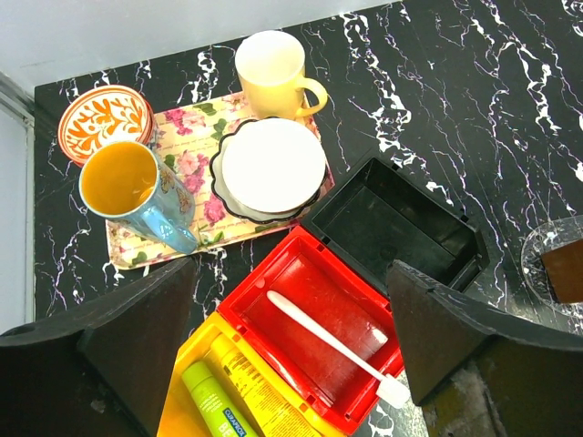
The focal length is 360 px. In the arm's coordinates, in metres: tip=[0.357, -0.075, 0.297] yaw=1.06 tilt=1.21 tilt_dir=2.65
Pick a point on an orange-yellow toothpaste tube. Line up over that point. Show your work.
Orange-yellow toothpaste tube: at (260, 394)
Where the gripper would land: (305, 318)
Error right in the image: about -0.046 m
Error up in the image: about -0.076 m
Image right, in the arm's axes = (cos(yaw), sin(yaw)) = (cos(1.06), sin(1.06)) = (0.489, 0.872)
Image up, in the arm's axes = (-sin(yaw), cos(yaw)) = (-0.872, 0.489)
Move = error right * image right + error up * image up = -0.046 * (0.489, 0.872) + (-0.076) * (-0.872, 0.489) = (0.044, -0.077) m
Target = tip + move = (0.357, -0.075) + (0.044, -0.077) = (0.401, -0.152) m
Distance to move = sqrt(0.044^2 + (-0.077)^2) = 0.089 m
Lined up already (within 0.02 m)? 0.089 >= 0.02, so no
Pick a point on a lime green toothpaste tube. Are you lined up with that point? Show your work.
Lime green toothpaste tube: at (202, 389)
Where the gripper would land: (305, 318)
Error right in the image: about -0.107 m
Error up in the image: about -0.073 m
Image right, in the arm's axes = (cos(yaw), sin(yaw)) = (cos(1.06), sin(1.06)) = (0.489, 0.872)
Image up, in the arm's axes = (-sin(yaw), cos(yaw)) = (-0.872, 0.489)
Move = error right * image right + error up * image up = -0.107 * (0.489, 0.872) + (-0.073) * (-0.872, 0.489) = (0.011, -0.129) m
Target = tip + move = (0.357, -0.075) + (0.011, -0.129) = (0.368, -0.204) m
Distance to move = sqrt(0.011^2 + (-0.129)^2) = 0.129 m
Lined up (within 0.02 m)? 0.129 >= 0.02, so no
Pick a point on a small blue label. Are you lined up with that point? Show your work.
Small blue label: at (234, 422)
Where the gripper would land: (305, 318)
Error right in the image: about -0.071 m
Error up in the image: about -0.103 m
Image right, in the arm's axes = (cos(yaw), sin(yaw)) = (cos(1.06), sin(1.06)) = (0.489, 0.872)
Image up, in the arm's axes = (-sin(yaw), cos(yaw)) = (-0.872, 0.489)
Move = error right * image right + error up * image up = -0.071 * (0.489, 0.872) + (-0.103) * (-0.872, 0.489) = (0.055, -0.112) m
Target = tip + move = (0.357, -0.075) + (0.055, -0.112) = (0.412, -0.187) m
Distance to move = sqrt(0.055^2 + (-0.112)^2) = 0.125 m
Lined up (within 0.02 m)? 0.125 >= 0.02, so no
